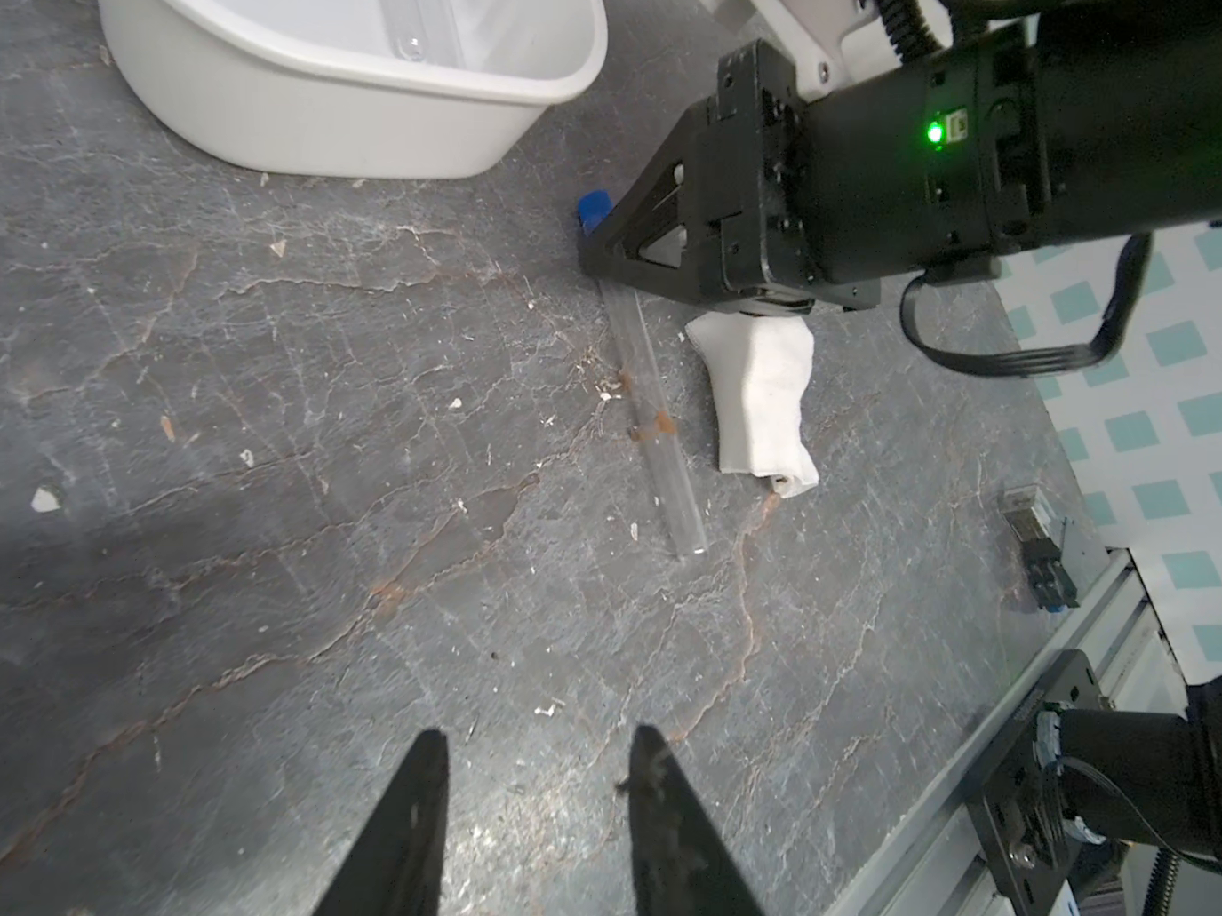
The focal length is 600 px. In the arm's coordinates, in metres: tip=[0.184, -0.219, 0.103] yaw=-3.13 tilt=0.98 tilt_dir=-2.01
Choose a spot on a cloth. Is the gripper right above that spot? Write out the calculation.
Cloth: at (760, 394)
Going straight down, the gripper lands at: (353, 725)
Offset right in the picture ≈ 0.162 m
Offset up in the picture ≈ 0.122 m
Picture right, in the arm's axes = (cos(yaw), sin(yaw)) = (cos(-3.13), sin(-3.13)) = (-1.000, -0.012)
Picture up, in the arm's axes = (-sin(yaw), cos(yaw)) = (0.012, -1.000)
Move = offset right * picture right + offset up * picture up = 0.162 * (-1.000, -0.012) + 0.122 * (0.012, -1.000) = (-0.161, -0.124) m
Target = tip + move = (0.184, -0.219) + (-0.161, -0.124) = (0.023, -0.343) m
Length of the move = sqrt((-0.161)^2 + (-0.124)^2) = 0.203 m
Lined up (within 0.02 m)? 0.203 >= 0.02, so no
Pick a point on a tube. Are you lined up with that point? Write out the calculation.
Tube: at (656, 423)
Going straight down, the gripper lands at: (353, 725)
Offset right in the picture ≈ 0.124 m
Offset up in the picture ≈ 0.111 m
Picture right, in the arm's axes = (cos(yaw), sin(yaw)) = (cos(-3.13), sin(-3.13)) = (-1.000, -0.012)
Picture up, in the arm's axes = (-sin(yaw), cos(yaw)) = (0.012, -1.000)
Move = offset right * picture right + offset up * picture up = 0.124 * (-1.000, -0.012) + 0.111 * (0.012, -1.000) = (-0.123, -0.112) m
Target = tip + move = (0.184, -0.219) + (-0.123, -0.112) = (0.061, -0.331) m
Length of the move = sqrt((-0.123)^2 + (-0.112)^2) = 0.166 m
Lined up (within 0.02 m)? 0.166 >= 0.02, so no
